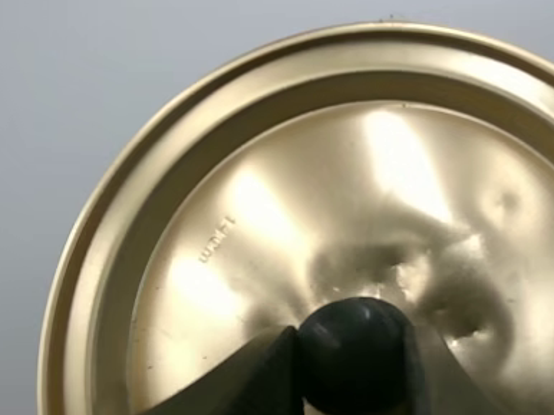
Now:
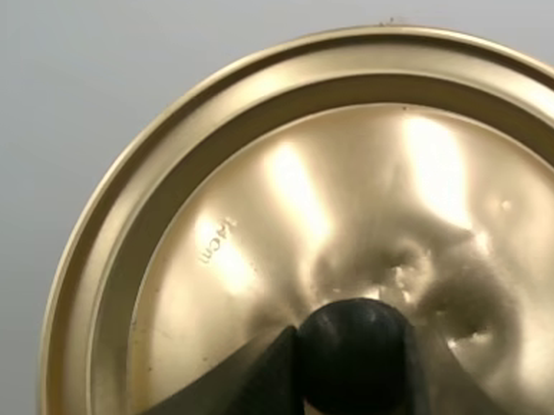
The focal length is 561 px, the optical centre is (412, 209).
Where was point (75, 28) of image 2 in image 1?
out of view
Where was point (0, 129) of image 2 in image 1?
out of view
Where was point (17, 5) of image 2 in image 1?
out of view
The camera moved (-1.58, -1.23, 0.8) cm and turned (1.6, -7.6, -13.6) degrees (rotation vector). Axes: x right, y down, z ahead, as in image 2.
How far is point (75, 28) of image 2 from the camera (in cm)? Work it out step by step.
Same point in image 1: out of view, so can't triangulate
Estimated depth ≈ 45.2 cm
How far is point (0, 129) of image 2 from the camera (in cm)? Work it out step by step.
Same point in image 1: out of view, so can't triangulate
Estimated depth ≈ 45.5 cm
